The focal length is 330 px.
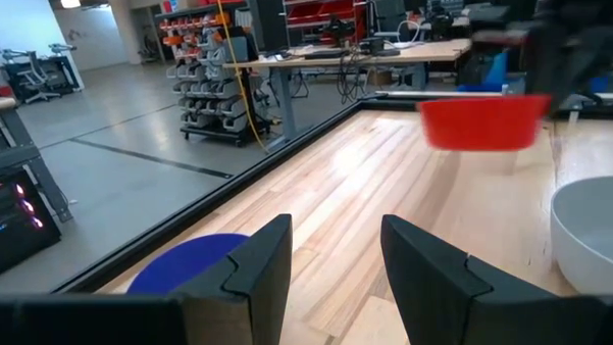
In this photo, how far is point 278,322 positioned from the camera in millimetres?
86

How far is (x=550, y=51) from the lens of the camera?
11.27 inches

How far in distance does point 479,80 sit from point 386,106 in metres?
1.951

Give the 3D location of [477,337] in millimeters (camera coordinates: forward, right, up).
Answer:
(56, 29, -28)

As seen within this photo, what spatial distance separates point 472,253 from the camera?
0.321m

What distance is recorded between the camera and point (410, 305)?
8.3cm

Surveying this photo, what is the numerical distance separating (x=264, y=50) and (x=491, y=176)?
2699 mm

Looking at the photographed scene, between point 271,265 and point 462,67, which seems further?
point 462,67

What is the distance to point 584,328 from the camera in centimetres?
3.6

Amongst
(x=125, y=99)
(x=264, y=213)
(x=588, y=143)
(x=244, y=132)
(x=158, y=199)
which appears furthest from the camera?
(x=125, y=99)

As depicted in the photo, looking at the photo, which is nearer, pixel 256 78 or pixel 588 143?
pixel 588 143

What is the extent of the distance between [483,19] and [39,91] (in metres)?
6.367

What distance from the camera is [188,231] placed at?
1.366ft

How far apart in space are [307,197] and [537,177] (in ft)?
1.012

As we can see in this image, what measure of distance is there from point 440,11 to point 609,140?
2302 mm

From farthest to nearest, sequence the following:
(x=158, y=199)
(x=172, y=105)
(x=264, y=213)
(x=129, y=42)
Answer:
(x=129, y=42) → (x=172, y=105) → (x=158, y=199) → (x=264, y=213)

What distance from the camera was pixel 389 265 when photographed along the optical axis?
9.8 cm

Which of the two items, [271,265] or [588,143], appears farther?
[588,143]

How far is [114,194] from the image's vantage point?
8.112 ft

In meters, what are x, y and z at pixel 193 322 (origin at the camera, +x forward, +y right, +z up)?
(0.038, -0.013, -0.017)

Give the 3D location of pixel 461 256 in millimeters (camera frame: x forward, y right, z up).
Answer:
(73, 35, -19)

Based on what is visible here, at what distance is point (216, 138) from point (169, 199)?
3.743 ft

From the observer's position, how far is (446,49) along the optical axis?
213.7 cm
